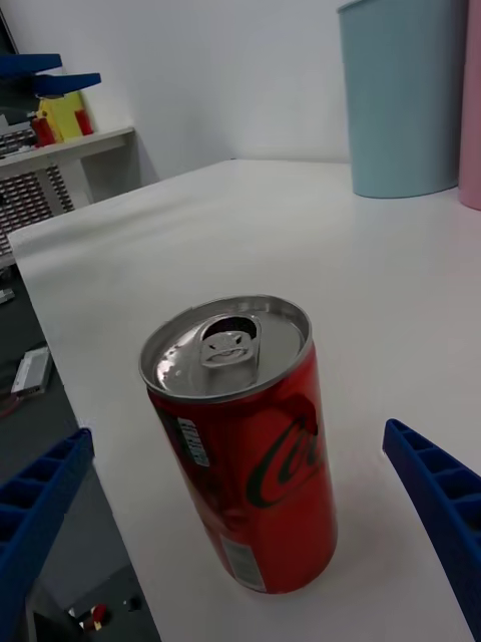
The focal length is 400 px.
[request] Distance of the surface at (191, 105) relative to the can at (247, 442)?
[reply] ~125.9cm
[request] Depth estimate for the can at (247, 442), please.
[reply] ~10.4cm
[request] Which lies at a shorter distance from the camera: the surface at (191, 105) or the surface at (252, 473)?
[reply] the surface at (252, 473)
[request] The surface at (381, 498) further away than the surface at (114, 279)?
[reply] no
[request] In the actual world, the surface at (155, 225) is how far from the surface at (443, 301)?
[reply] ~48.1cm
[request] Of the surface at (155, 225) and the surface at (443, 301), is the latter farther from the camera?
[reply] no
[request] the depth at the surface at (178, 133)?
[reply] ~130.0cm
